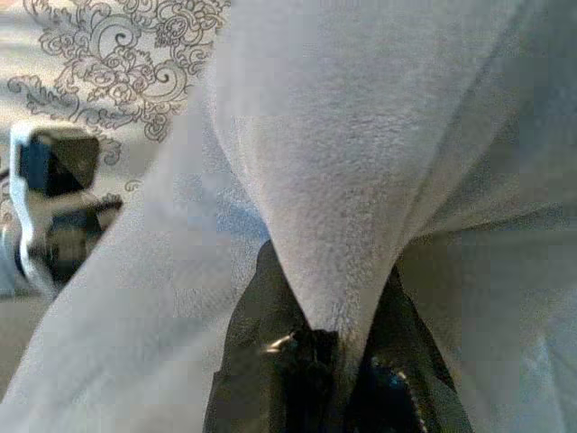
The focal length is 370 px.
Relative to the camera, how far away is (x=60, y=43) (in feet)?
1.704

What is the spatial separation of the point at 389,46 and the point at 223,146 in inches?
2.06

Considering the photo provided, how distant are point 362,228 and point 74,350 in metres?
0.100

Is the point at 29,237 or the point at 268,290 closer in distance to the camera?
the point at 268,290

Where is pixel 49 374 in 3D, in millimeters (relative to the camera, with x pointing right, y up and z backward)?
(-74, -50, -113)

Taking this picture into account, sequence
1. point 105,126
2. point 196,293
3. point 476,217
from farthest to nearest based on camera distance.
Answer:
1. point 105,126
2. point 196,293
3. point 476,217

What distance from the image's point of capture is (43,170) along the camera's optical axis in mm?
217

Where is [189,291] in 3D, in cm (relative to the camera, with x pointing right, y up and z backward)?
(-2.8, -2.2, -10.5)

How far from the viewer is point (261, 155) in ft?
0.218

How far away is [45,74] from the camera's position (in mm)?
519

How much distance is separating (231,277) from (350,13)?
71 millimetres

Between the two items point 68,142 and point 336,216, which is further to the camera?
point 68,142

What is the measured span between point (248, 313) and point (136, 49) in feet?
1.916

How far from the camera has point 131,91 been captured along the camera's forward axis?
0.542 m

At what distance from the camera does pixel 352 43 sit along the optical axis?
6.2cm

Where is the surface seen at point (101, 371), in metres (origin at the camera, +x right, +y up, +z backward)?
(-0.054, -0.045, -0.105)

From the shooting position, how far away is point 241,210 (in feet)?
0.327

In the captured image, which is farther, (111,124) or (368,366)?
(111,124)

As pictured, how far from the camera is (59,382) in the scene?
0.359ft

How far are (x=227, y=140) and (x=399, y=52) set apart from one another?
0.048 metres

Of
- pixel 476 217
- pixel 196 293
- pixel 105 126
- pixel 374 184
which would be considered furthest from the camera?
pixel 105 126

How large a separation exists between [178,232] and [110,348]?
0.038 m

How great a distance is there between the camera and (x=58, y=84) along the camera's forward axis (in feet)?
1.713
